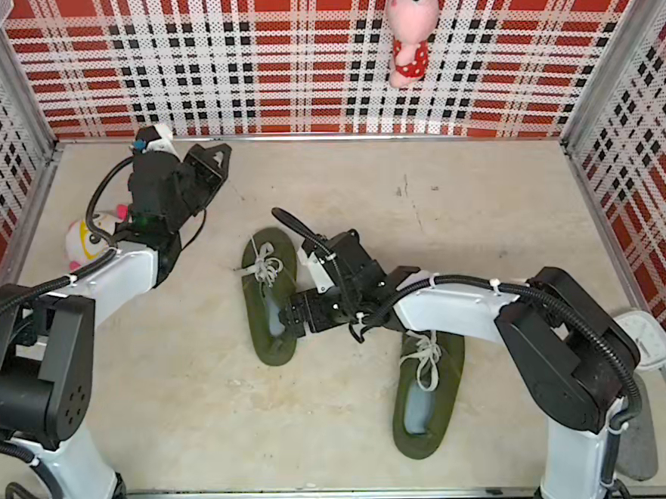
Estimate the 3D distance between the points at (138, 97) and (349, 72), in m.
0.458
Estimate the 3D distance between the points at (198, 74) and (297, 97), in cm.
21.9
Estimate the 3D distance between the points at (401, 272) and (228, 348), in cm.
35.6
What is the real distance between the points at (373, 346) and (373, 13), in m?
0.611
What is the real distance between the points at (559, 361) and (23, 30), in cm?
103.6
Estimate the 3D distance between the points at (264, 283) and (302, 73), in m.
0.476
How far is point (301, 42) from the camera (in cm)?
110.2
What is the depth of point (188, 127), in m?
1.275
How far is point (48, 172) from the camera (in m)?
1.230
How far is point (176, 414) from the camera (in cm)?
87.2
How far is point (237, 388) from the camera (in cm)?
88.9
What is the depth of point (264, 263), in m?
0.945
